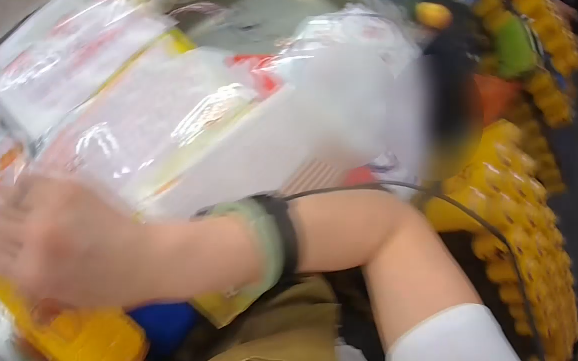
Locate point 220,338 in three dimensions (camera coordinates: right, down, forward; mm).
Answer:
(-88, 215, 372)

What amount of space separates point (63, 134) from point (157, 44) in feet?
0.611

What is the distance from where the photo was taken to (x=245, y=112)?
15.98 inches

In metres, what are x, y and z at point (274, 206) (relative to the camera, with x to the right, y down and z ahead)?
(-0.011, 0.019, 0.228)

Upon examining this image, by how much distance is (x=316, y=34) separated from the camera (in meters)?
0.511

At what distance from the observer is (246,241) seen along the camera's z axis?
205 millimetres

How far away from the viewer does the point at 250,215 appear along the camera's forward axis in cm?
21.3

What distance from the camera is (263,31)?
1.864ft

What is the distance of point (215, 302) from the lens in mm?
342

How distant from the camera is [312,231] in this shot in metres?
0.226

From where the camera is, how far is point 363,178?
0.453 metres

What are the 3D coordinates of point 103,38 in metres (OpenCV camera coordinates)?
(-0.271, -0.215, 0.362)

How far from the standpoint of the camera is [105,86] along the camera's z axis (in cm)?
34.9
